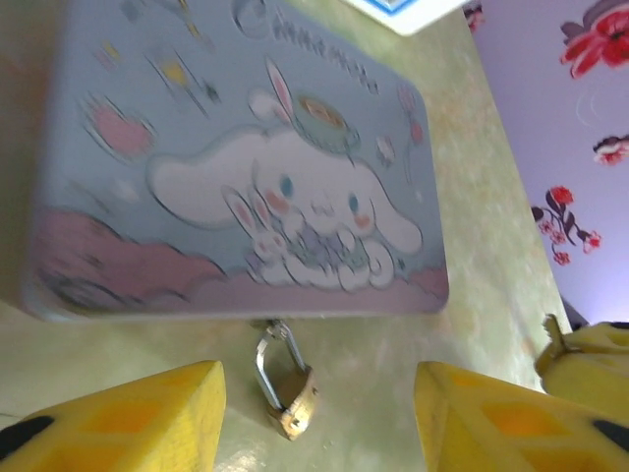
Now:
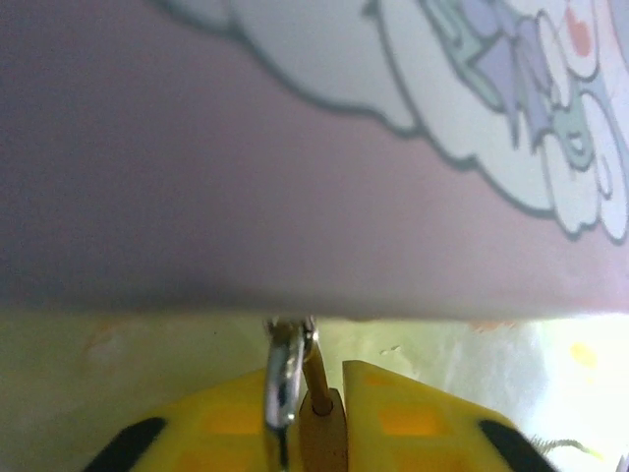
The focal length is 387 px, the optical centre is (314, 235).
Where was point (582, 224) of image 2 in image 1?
[358, 286]
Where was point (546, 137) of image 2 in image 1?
[339, 266]
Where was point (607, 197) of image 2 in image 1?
[376, 273]
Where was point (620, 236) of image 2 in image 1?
[385, 285]
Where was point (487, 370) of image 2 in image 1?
[407, 355]
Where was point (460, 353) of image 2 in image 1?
[385, 345]
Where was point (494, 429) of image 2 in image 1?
on the gripper
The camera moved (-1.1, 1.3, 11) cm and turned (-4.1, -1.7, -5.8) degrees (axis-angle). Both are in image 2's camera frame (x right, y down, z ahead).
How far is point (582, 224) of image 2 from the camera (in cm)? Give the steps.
Same point in image 1: (358, 286)
Lens distortion: small
Without the rotation = (358, 286) rotated by (4.1, 1.7, 5.8) degrees = (365, 263)
Parallax in x = 365 - 582 = -217 px
Pixels from centre = 365 - 314 = 51 px
Depth = (focal length * move right - pixels from centre * move ahead) / parallax = (387 * (-1.1) - 51 * 11) / (-217) = (-425.7 - 561) / (-217) = -986.7 / (-217) = 4.5 cm
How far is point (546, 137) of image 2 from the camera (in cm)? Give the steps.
Same point in image 1: (339, 266)
Lens distortion: small
Without the rotation = (339, 266) rotated by (4.1, 1.7, 5.8) degrees = (349, 241)
Parallax in x = 349 - 546 = -197 px
Pixels from centre = 349 - 314 = 35 px
Depth = (focal length * move right - pixels from centre * move ahead) / parallax = (387 * (-1.1) - 35 * 11) / (-197) = (-425.7 - 385) / (-197) = -810.7 / (-197) = 4.1 cm
